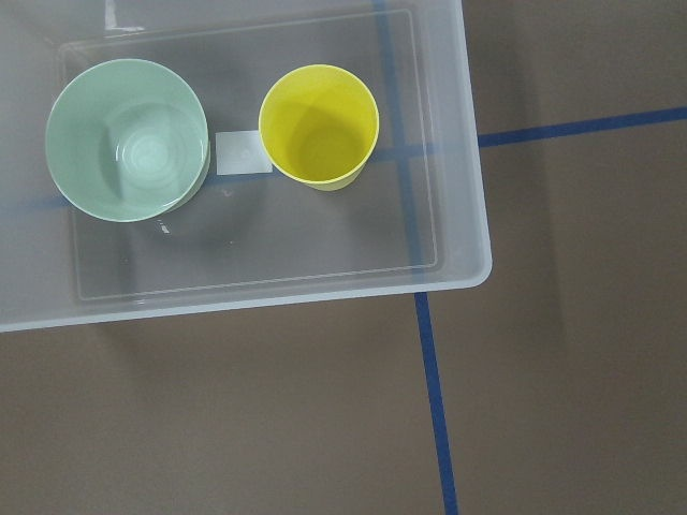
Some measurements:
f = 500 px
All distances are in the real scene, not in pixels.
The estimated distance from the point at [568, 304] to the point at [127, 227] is 14.0 inches.
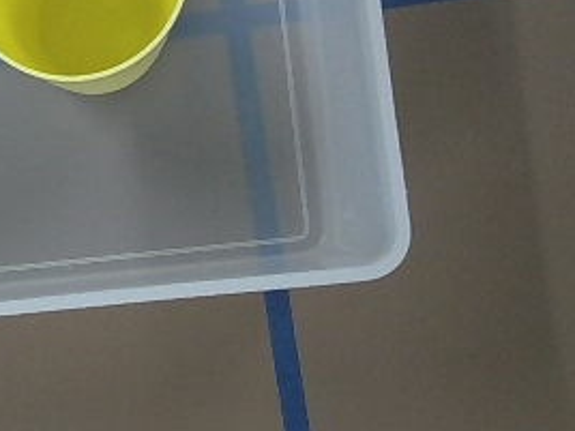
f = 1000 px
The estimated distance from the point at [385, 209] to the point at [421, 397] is 4.7 inches.
